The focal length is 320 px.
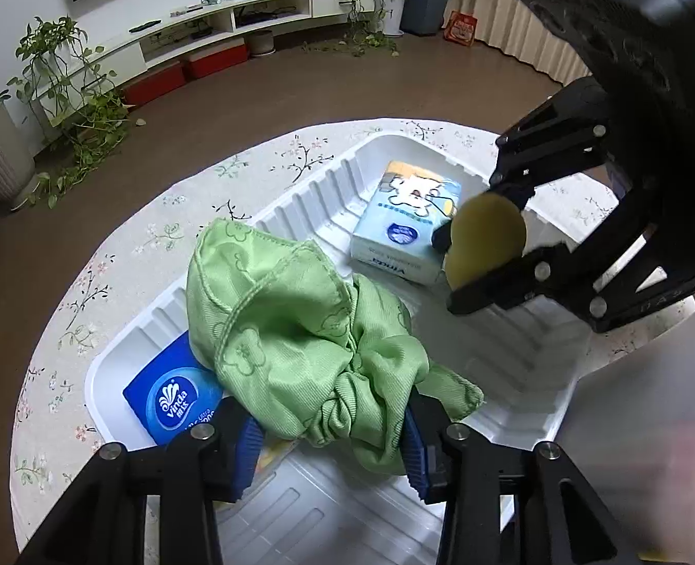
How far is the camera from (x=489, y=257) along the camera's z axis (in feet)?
0.405

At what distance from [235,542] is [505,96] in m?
1.970

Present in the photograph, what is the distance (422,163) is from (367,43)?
1977 mm

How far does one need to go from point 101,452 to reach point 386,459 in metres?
0.086

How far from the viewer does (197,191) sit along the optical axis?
0.219 m

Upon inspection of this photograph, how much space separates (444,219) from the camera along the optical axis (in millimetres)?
181

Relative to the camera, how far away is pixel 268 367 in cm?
9.1

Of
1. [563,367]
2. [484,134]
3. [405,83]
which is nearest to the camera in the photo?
[563,367]

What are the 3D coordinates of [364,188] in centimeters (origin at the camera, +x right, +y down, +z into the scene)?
(1.3, -6.8, 22.4)

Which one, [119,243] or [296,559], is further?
[119,243]

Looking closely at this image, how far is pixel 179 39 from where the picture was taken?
45.28 inches

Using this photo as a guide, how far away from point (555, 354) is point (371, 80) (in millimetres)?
1515

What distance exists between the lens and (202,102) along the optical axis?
3.768 ft

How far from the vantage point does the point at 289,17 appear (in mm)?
1291

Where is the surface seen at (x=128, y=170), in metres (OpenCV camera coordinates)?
(-0.793, -0.422, 0.915)

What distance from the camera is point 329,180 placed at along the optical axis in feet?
0.655

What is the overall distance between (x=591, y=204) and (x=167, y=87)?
1.742 m

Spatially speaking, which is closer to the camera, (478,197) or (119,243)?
(478,197)

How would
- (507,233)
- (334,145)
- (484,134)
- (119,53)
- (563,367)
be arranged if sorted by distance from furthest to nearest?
(119,53), (484,134), (334,145), (563,367), (507,233)

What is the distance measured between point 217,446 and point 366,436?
4.6cm

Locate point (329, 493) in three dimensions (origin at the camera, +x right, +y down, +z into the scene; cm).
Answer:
(-0.7, 9.8, 12.5)

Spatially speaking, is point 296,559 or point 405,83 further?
point 405,83

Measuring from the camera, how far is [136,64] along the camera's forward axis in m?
0.910
